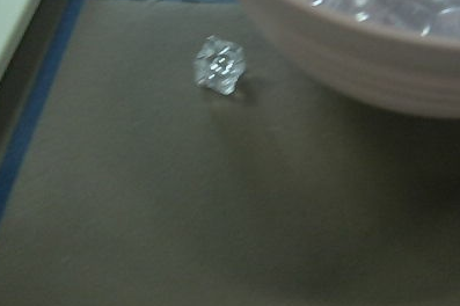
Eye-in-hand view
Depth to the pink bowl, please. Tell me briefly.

Its depth is about 0.145 metres.

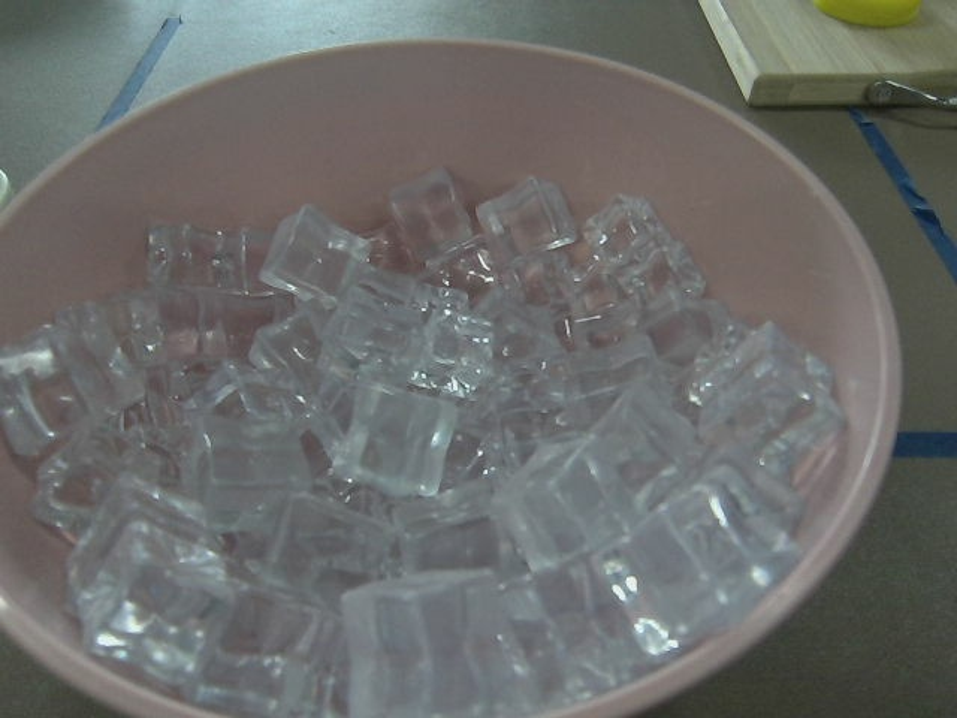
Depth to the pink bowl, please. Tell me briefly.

Its depth is about 0.218 metres.

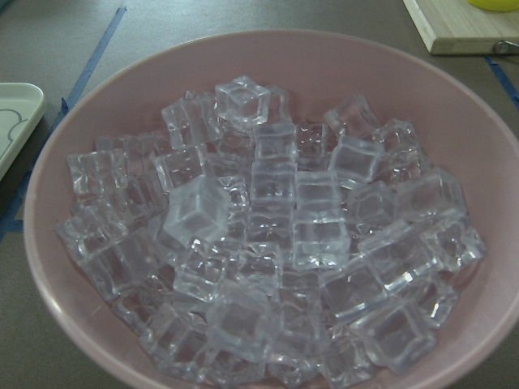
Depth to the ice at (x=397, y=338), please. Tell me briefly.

Its depth is about 0.150 metres.

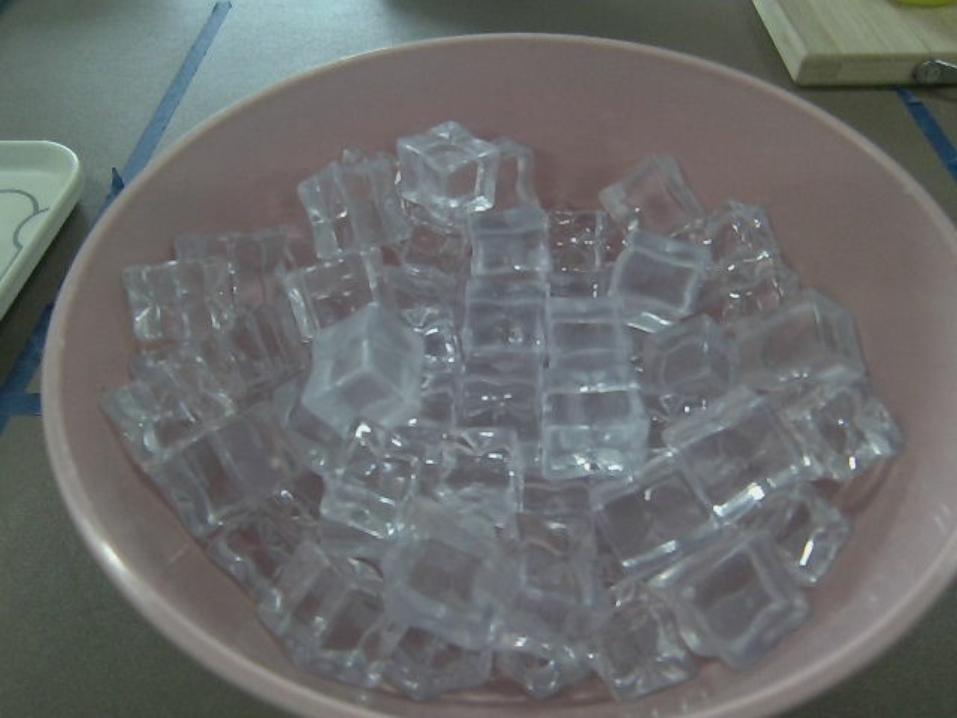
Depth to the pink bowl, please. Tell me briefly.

Its depth is about 0.226 metres.

